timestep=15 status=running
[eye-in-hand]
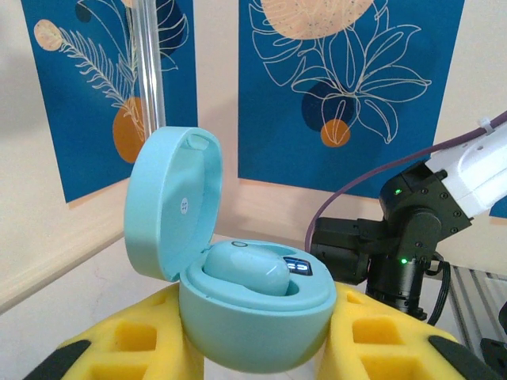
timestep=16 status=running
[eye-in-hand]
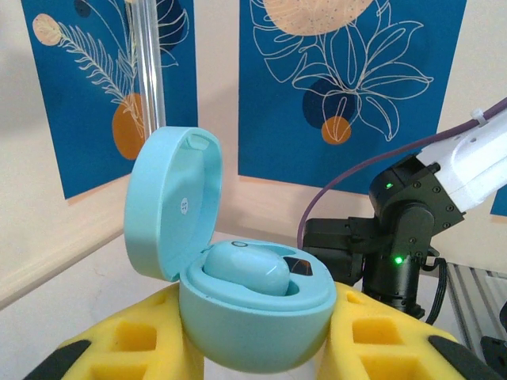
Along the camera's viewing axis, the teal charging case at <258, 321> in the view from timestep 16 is 0.065 m out.
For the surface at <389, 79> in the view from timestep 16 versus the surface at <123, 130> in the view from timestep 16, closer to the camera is the surface at <389, 79> in the view from timestep 16.
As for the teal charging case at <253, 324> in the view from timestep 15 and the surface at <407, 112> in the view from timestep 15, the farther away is the surface at <407, 112> in the view from timestep 15.
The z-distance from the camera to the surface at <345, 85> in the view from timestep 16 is 0.627 m.
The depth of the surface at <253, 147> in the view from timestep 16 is 0.746 m.
